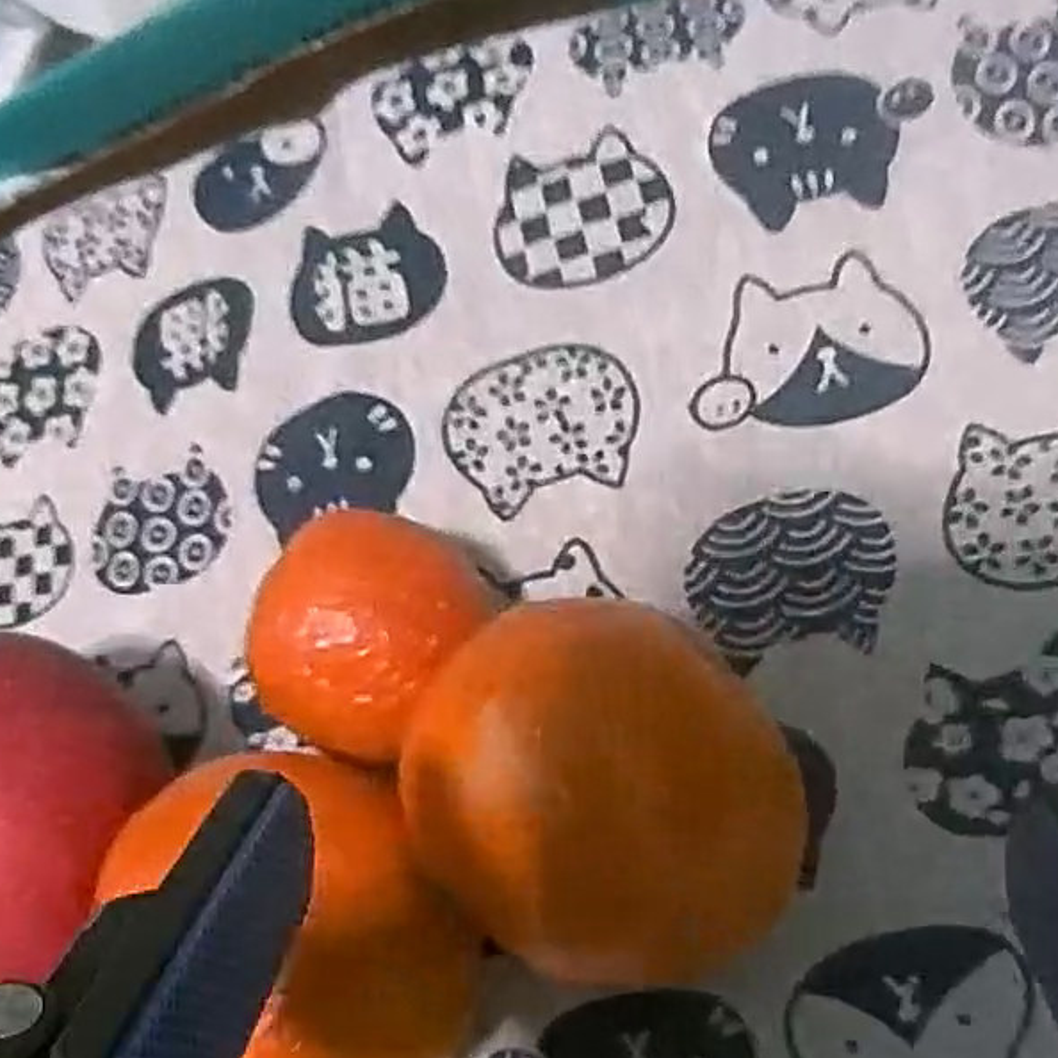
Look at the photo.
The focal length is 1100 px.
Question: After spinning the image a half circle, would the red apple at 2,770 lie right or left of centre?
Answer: right

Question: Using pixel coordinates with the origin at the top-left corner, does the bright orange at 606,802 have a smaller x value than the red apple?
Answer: no

